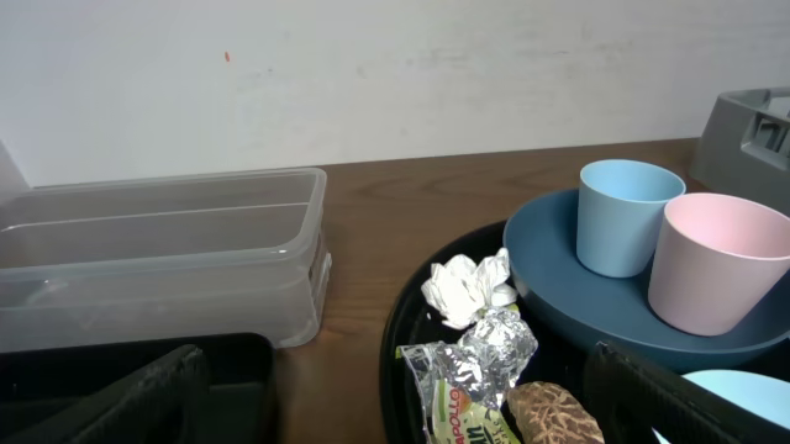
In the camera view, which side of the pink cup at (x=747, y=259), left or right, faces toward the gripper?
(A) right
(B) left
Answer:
(B)
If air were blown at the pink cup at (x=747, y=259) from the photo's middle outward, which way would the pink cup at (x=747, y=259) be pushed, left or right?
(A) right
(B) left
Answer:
(A)
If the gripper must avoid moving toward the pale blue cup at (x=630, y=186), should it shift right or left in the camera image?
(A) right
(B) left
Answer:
(B)
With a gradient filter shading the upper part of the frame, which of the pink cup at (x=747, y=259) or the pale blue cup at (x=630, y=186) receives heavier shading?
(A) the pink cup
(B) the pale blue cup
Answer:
(B)
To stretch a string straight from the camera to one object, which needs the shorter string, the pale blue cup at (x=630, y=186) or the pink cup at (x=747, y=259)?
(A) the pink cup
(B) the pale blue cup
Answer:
(A)
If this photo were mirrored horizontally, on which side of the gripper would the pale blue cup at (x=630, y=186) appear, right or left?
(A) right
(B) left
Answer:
(B)
